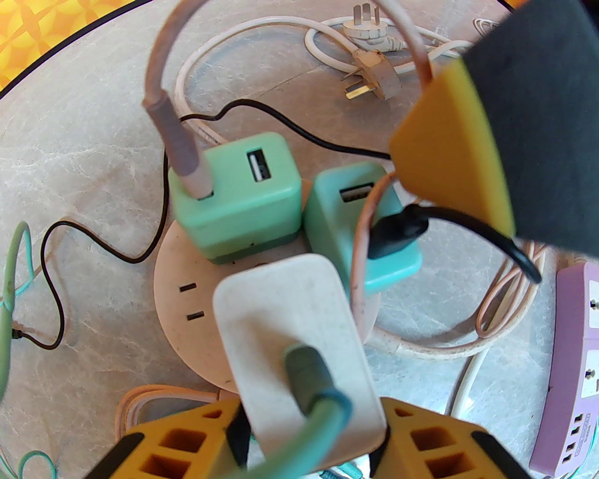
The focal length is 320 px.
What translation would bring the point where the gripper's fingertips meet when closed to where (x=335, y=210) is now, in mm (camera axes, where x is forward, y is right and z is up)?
(4, 16, 58)

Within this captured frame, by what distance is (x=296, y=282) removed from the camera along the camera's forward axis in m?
0.078

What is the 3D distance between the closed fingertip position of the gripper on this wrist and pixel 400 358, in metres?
0.085

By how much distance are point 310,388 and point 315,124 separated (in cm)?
16.7

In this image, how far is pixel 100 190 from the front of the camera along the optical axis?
16.8cm

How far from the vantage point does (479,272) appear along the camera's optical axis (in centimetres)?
16.9

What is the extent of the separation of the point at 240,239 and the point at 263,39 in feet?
0.649

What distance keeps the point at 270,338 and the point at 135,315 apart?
0.367ft

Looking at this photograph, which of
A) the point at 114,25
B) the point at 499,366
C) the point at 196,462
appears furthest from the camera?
the point at 114,25

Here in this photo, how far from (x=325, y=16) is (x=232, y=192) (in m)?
0.247

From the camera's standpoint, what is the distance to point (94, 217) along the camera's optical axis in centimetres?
16.3

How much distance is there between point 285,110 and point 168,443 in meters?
0.191

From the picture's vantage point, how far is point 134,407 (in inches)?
5.13

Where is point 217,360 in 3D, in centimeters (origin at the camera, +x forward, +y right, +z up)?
(12.6, -3.5, -4.7)

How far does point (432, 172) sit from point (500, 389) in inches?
6.52

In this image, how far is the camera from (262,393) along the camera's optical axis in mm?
71

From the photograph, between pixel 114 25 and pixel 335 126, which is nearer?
pixel 335 126

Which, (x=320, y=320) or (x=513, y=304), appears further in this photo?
(x=513, y=304)

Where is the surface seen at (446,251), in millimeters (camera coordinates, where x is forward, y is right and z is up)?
(171, 86, -1)

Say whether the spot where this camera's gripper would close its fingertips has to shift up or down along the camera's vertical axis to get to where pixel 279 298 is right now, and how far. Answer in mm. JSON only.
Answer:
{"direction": "up", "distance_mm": 34}

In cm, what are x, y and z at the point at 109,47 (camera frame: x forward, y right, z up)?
(20.9, -18.7, 19.9)

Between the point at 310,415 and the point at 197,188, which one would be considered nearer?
the point at 310,415

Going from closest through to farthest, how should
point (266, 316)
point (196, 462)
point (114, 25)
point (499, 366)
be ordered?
1. point (196, 462)
2. point (266, 316)
3. point (499, 366)
4. point (114, 25)

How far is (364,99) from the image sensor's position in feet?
0.649

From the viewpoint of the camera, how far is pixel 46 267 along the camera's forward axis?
15.2 cm

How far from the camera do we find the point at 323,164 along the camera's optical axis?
0.592 feet

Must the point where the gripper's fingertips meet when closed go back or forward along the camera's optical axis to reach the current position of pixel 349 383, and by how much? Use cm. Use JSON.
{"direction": "back", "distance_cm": 2.0}
